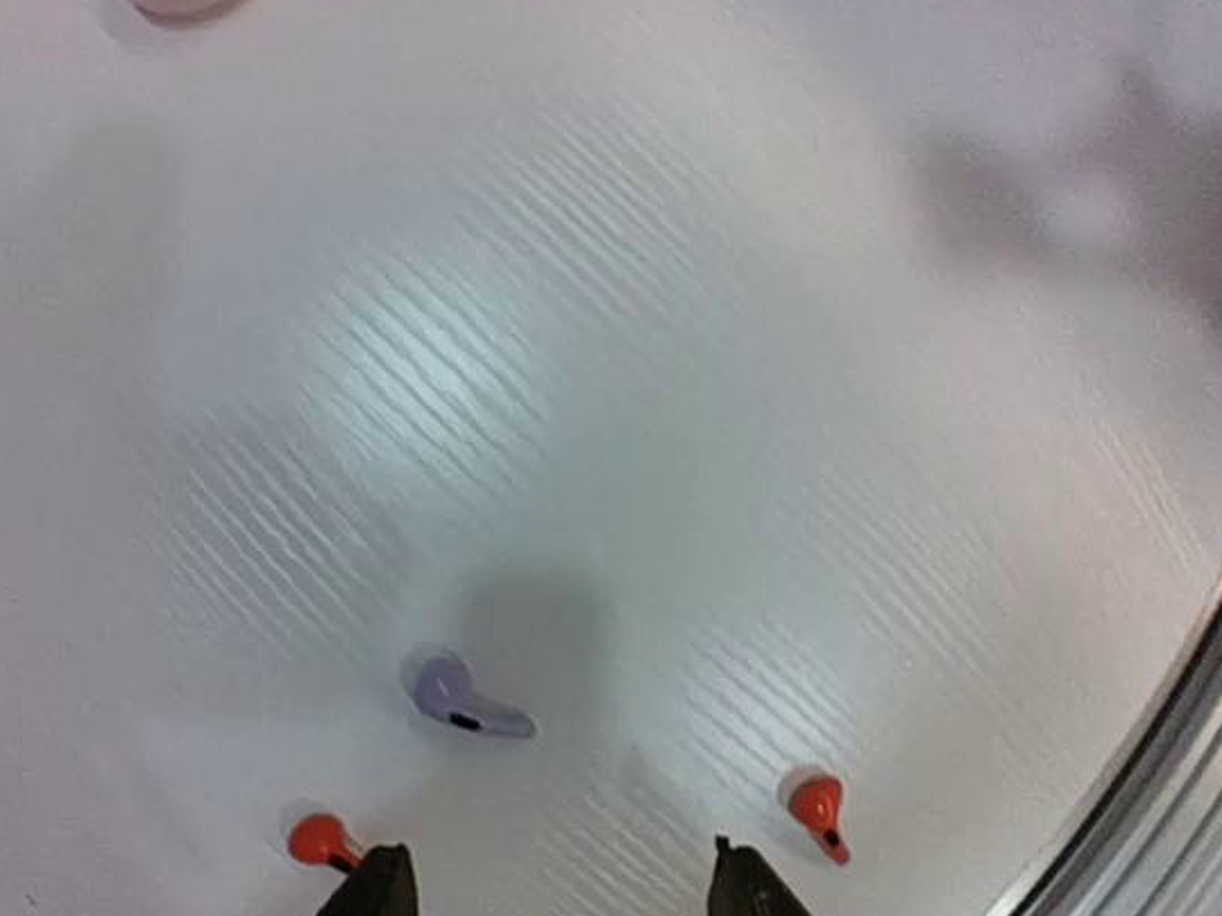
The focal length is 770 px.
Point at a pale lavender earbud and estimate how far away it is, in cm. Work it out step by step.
Pixel: (443, 690)
Edges: (419, 667), (501, 736)
Size in the image = √((501 − 419)² + (736 − 667)²) = 107 px
Real size ≈ 2.8 cm
Distance = focal length × real size / size in the image = 770 × 2.8 / 107 = 20.1 cm
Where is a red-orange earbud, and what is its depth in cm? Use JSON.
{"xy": [817, 801], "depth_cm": 19.9}
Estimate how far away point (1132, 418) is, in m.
0.221
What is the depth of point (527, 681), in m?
0.197
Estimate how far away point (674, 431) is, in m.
0.203
